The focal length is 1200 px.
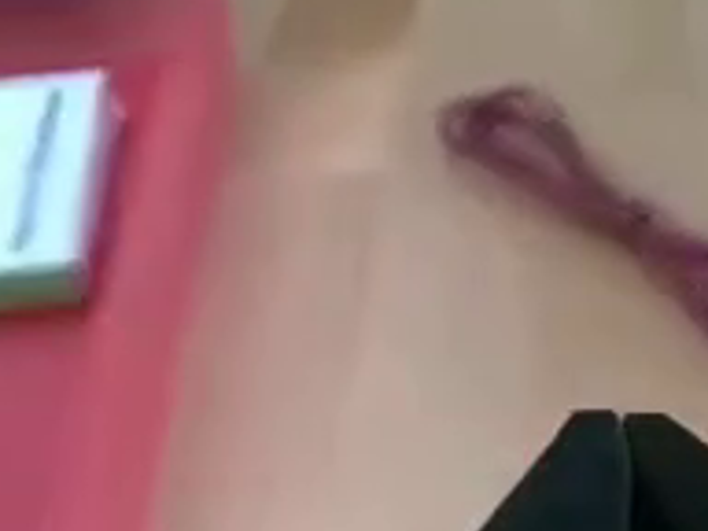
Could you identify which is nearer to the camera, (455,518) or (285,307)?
(455,518)

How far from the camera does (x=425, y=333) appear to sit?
1.009ft

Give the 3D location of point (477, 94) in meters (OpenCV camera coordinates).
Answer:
(0.040, -0.054, 0.378)

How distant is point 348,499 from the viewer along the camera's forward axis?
0.896ft

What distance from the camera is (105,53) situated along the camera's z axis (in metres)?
0.403

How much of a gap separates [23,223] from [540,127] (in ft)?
0.482

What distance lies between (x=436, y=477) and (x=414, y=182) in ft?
0.342

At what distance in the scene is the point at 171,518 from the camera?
27.5cm

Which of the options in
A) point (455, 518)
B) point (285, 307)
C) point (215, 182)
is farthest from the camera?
point (215, 182)

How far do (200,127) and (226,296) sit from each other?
0.159 feet

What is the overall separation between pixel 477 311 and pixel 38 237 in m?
0.115

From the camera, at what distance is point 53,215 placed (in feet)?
1.068

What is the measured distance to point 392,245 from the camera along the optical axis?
333mm

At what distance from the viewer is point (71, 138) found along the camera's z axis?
349mm

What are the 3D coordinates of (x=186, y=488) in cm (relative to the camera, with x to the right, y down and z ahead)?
(-3.8, 5.1, 28.0)

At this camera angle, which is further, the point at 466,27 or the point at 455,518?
the point at 466,27

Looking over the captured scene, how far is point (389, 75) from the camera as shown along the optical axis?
38.9 cm
